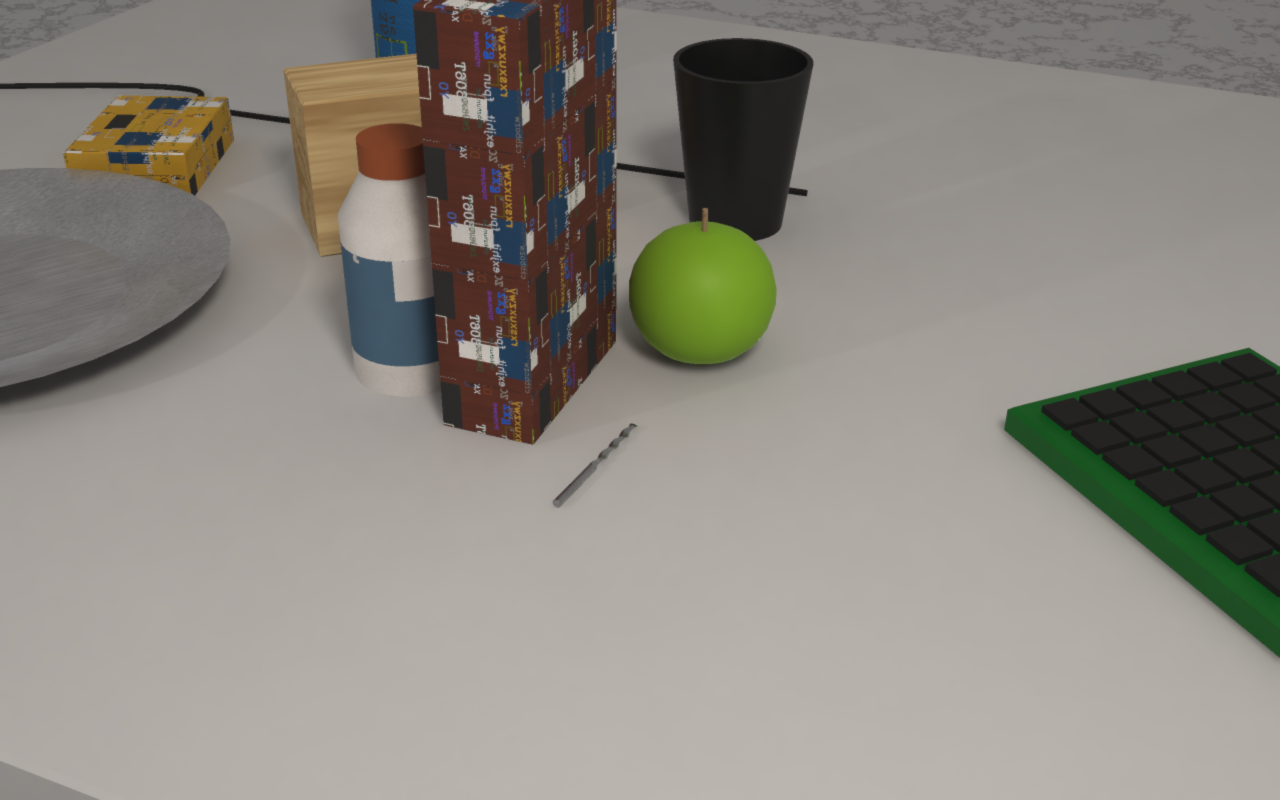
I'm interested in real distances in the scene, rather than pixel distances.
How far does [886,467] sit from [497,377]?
6.33 inches

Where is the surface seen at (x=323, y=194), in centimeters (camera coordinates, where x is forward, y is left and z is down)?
(72.8, 15.8, -10.3)

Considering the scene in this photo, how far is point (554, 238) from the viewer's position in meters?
0.575

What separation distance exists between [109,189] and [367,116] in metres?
0.163

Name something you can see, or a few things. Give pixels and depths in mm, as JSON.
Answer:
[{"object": "bottle", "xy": [390, 264], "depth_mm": 597}, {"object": "box", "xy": [156, 139], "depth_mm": 806}]

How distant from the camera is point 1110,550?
541mm

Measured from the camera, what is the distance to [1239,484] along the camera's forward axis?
554 mm

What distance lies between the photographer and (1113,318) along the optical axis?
0.697 metres

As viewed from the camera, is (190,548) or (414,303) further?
(414,303)

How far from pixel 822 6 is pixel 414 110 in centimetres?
300.8

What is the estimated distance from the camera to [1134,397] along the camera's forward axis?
602 mm

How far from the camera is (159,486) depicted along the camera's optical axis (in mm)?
571

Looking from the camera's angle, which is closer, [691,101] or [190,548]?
[190,548]

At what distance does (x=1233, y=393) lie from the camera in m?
0.605

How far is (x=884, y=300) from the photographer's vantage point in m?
0.710

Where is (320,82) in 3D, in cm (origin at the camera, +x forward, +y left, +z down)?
(72.7, 16.0, -15.9)

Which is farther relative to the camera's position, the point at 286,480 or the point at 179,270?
the point at 179,270

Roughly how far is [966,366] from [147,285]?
15.28 inches
